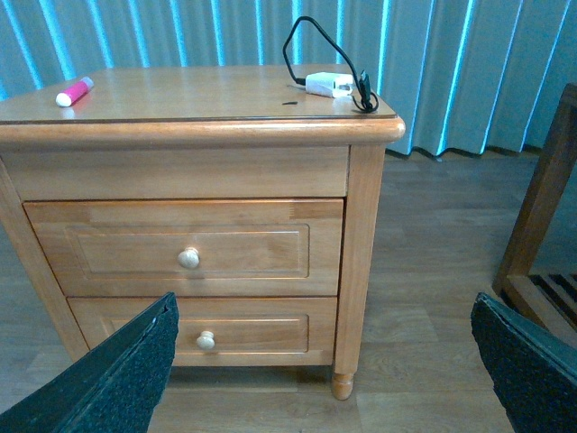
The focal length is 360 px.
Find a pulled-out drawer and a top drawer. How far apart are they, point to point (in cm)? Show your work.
Pulled-out drawer: at (215, 247), depth ≈ 44.0 cm
Top drawer: at (295, 171), depth ≈ 38.5 cm
Gap across the image ≈ 12.9 cm
Depth gap = 44.0 − 38.5 = 5.5 cm
Distance = √(gap across the image² + depth gap²) = √(12.9² + 5.5²) = 14.0 cm
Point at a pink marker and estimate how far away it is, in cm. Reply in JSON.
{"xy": [78, 89], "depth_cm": 45.8}
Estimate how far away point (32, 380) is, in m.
0.66
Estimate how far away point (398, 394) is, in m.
0.63
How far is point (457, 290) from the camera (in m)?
0.84
